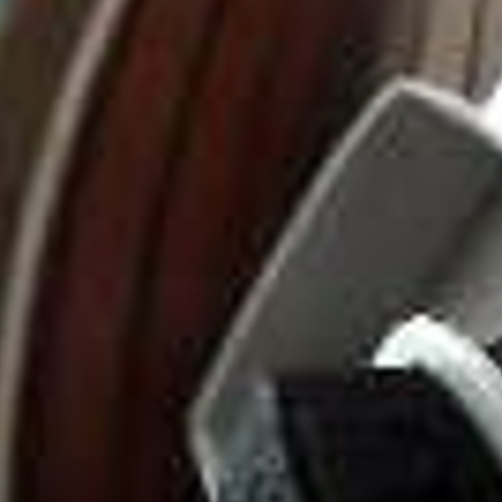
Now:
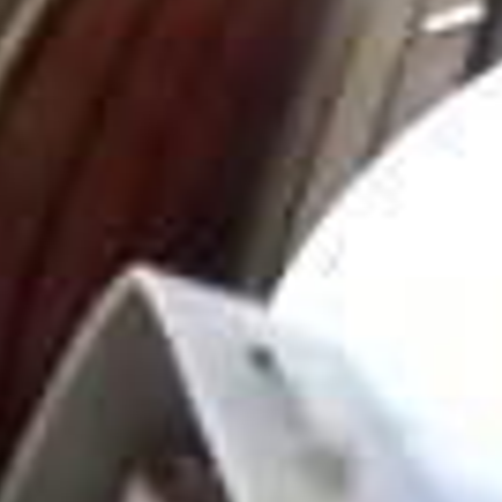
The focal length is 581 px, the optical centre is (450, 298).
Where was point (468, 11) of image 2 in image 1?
out of view
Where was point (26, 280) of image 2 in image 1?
[148, 245]
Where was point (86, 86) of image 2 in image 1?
[181, 59]
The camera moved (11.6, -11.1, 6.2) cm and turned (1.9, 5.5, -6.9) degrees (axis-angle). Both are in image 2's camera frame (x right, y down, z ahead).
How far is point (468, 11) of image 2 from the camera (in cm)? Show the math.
Same point in image 1: out of view, so can't triangulate
Depth ≈ 98.2 cm
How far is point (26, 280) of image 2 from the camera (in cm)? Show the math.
Same point in image 1: (148, 245)
Lens distortion: too large to triangulate
Depth ≈ 91.0 cm
